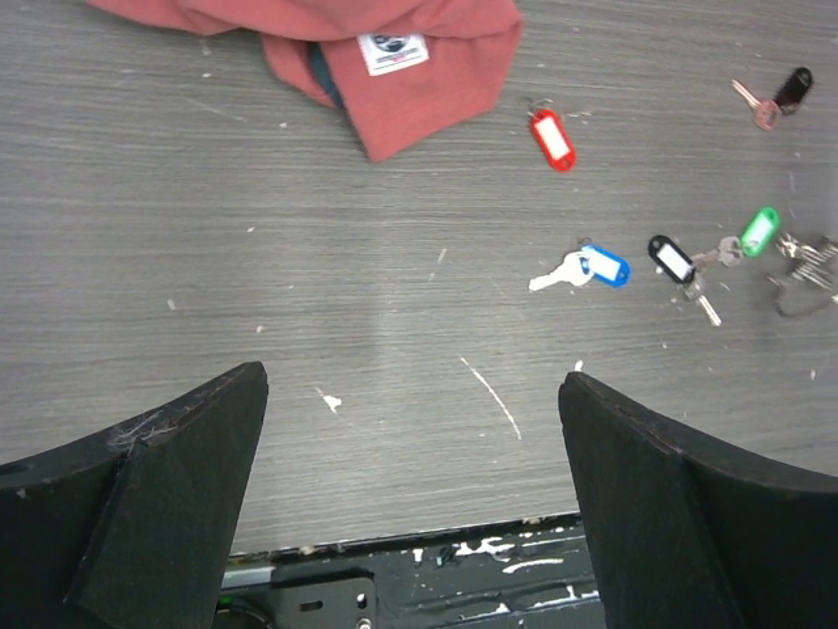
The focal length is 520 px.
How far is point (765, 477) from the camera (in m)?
0.072
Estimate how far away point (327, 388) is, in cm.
35.2
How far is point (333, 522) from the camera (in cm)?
35.6
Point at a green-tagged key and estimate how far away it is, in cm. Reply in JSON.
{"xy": [764, 226], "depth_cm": 43.1}
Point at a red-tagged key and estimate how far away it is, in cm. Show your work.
Pixel: (545, 125)
Edges: (535, 104), (567, 170)
Apparent size = √((567 − 535)² + (170 − 104)²) = 73 px
Physical size ≈ 5.5 cm
Depth = focal length × physical size / apparent size = 520 × 5.5 / 73 = 39.2 cm
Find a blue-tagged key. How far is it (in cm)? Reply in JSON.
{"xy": [609, 267], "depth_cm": 39.8}
